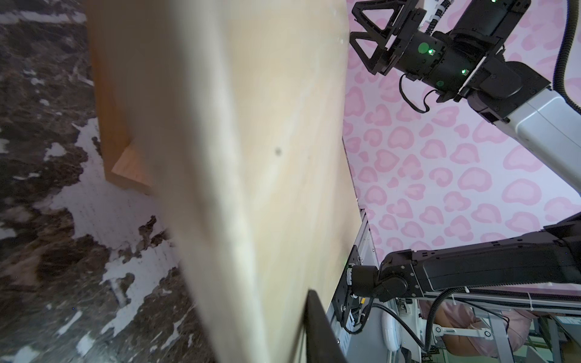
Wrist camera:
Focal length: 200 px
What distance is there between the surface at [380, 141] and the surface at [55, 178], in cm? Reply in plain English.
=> The surface at [380, 141] and the surface at [55, 178] sit about 73.1 centimeters from each other.
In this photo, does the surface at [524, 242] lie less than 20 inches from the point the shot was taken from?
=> Yes.
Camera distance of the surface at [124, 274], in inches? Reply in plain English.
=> The z-distance from the camera to the surface at [124, 274] is 5.6 inches.
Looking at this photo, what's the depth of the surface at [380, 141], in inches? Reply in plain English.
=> In camera coordinates, the surface at [380, 141] has a depth of 26.7 inches.
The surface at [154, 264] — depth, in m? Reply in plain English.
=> Looking through the camera, the surface at [154, 264] is about 0.157 meters away.
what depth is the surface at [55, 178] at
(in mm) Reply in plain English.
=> Measured from the camera, the surface at [55, 178] is 121 millimeters away.
